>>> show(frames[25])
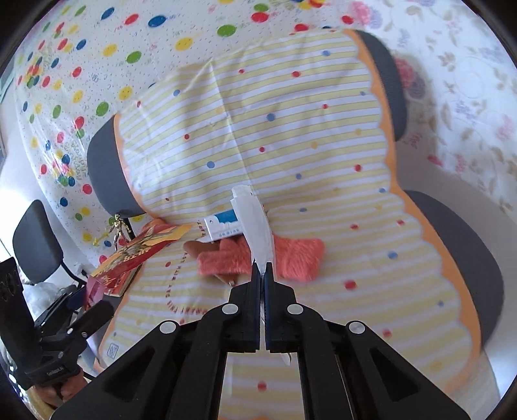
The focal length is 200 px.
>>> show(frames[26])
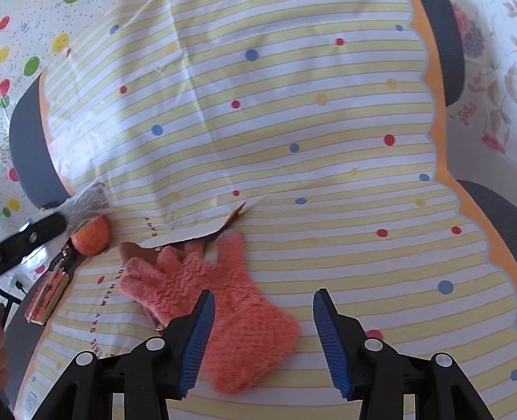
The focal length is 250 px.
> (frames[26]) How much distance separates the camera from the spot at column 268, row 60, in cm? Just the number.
24.1
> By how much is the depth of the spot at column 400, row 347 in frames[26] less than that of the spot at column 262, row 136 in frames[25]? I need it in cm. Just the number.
19.4
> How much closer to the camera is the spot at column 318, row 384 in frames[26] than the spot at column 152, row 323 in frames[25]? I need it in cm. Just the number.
12.2
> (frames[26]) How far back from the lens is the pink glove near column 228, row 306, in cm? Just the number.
18.6
